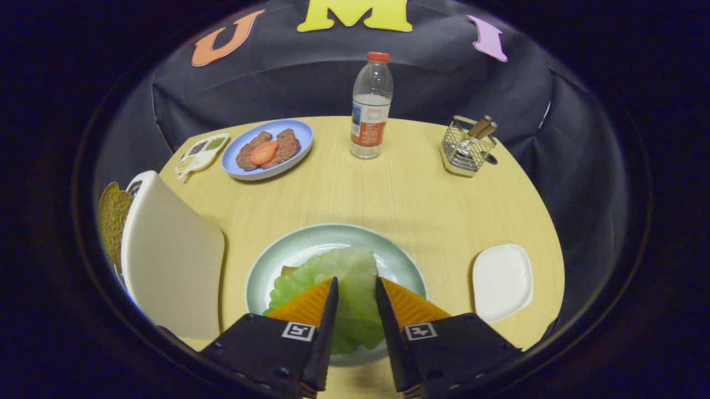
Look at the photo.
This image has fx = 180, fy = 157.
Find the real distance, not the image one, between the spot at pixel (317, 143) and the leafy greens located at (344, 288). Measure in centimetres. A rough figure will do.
Looks like 34 cm.
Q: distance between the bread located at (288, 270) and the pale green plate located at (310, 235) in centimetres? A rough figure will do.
Around 6 cm, point to point.
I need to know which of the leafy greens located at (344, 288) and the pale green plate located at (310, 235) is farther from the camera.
I'd go with the pale green plate.
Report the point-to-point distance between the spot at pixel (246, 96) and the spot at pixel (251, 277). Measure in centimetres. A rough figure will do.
~65 cm
